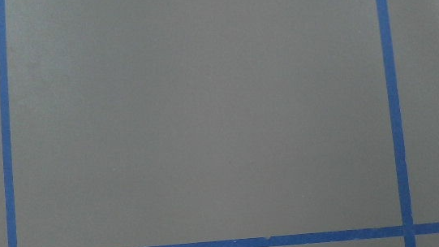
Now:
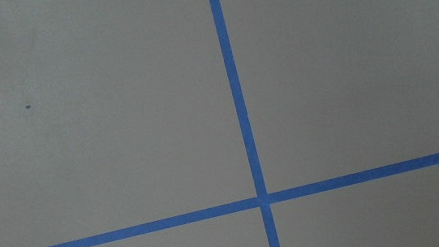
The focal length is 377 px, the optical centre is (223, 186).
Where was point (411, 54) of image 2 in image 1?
[165, 150]
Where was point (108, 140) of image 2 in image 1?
out of view
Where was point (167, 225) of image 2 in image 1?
out of view
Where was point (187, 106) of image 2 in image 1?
out of view
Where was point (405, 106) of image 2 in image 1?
[152, 196]
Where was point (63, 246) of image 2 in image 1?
out of view
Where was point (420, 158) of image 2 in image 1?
[158, 246]
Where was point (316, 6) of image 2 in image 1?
[91, 93]
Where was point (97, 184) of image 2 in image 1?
out of view
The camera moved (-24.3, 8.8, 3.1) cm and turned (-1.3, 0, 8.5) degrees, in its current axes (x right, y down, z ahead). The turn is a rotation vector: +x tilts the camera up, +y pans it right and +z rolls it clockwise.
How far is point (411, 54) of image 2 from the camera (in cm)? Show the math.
Match in image 1: (165, 150)
Lens distortion: small
Without the rotation = (165, 150) rotated by (1.3, 0, -8.5) degrees = (160, 150)
Parallax in x = 160 − 411 = -251 px
Pixels from centre = 160 − 223 = -63 px
Depth = (focal length × move right − pixels from centre × move ahead) / parallax = (377 × (-24.3) − (-63) × 3.1) / (-251) = (-9161.1 − (-195.3)) / (-251) = -8965.8 / (-251) = 35.7 cm
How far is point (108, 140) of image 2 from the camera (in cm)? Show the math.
Match in image 1: out of view, so can't triangulate
Depth by eye ≈ 38.6 cm
